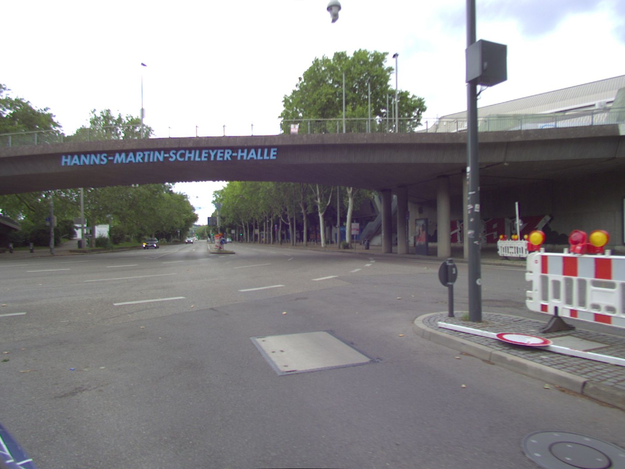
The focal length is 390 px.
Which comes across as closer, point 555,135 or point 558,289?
point 558,289

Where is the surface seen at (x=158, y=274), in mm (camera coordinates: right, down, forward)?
(-5146, 1281, 12848)

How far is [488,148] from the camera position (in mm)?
21112

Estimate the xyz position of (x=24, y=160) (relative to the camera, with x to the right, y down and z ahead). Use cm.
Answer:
(-1687, -419, 2230)

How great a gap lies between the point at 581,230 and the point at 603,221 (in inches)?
58.7

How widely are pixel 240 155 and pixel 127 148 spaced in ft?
21.1

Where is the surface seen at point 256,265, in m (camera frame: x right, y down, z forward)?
(-2.51, 1.33, 17.33)

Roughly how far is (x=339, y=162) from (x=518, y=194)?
1633cm

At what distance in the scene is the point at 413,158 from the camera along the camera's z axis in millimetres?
21674

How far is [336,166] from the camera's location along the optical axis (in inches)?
925

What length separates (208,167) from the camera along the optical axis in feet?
78.5

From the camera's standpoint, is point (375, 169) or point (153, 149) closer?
point (153, 149)

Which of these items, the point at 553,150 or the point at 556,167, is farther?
the point at 556,167

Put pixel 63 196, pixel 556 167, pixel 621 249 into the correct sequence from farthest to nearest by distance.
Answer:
pixel 63 196 → pixel 556 167 → pixel 621 249

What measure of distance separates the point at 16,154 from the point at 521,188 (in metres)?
33.8

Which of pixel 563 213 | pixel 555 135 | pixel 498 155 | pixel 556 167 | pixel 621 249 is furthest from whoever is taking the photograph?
pixel 563 213

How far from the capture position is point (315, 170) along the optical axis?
25077 millimetres

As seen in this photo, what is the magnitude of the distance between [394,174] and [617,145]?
11.7 meters

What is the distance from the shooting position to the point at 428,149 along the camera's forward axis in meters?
21.3

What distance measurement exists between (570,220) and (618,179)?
370 centimetres

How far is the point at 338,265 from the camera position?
680 inches

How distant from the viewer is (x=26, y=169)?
2280cm

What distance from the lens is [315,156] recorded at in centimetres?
2184
